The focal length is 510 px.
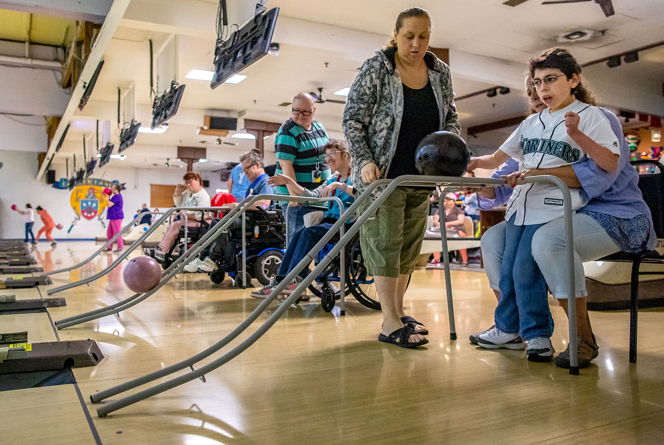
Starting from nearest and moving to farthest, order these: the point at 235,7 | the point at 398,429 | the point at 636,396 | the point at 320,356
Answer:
the point at 398,429 < the point at 636,396 < the point at 320,356 < the point at 235,7

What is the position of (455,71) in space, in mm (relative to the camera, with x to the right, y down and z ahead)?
(2006, -2466, 8297)

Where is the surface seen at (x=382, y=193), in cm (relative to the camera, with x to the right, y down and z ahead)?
(15, -9, 154)

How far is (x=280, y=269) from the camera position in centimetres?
337

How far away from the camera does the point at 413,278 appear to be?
5.39 meters

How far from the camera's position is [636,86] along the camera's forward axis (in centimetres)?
1036

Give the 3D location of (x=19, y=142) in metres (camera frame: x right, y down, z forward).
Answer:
(-8.90, -2.28, 14.52)

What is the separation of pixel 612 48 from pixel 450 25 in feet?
9.72

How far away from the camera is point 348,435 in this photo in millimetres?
1208

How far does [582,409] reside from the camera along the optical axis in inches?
53.8

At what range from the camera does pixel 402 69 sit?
2.22 meters

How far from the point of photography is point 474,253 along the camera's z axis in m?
8.98

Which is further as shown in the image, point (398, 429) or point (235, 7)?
point (235, 7)

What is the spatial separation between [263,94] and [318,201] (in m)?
8.84

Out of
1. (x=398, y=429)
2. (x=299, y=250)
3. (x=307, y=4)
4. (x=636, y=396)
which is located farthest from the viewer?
(x=307, y=4)

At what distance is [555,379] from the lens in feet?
5.43

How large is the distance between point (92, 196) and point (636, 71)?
20872 mm

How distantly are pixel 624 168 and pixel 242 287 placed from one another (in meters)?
3.24

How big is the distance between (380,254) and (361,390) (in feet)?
2.39

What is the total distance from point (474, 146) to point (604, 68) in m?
6.70

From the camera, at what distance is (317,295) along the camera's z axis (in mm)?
3615

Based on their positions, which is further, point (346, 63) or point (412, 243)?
point (346, 63)

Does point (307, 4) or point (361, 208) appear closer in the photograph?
point (361, 208)
